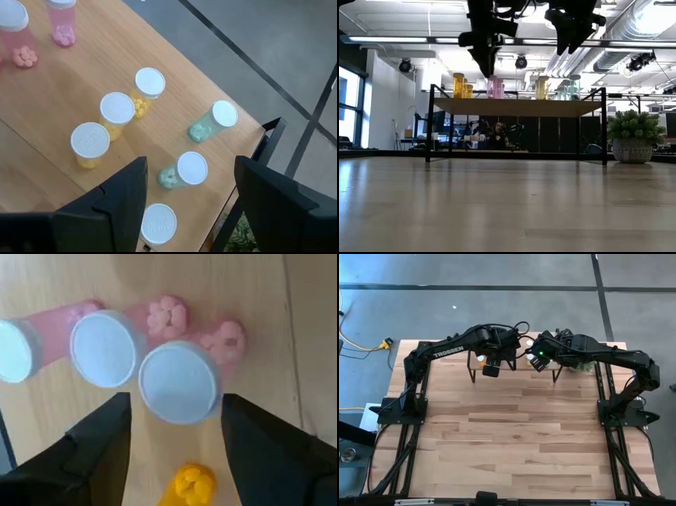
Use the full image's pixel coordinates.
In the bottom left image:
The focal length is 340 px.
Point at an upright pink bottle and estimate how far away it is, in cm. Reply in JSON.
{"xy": [179, 378], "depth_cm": 10.2}
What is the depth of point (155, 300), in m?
0.17
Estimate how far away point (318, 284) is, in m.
0.27
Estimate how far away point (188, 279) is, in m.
0.16
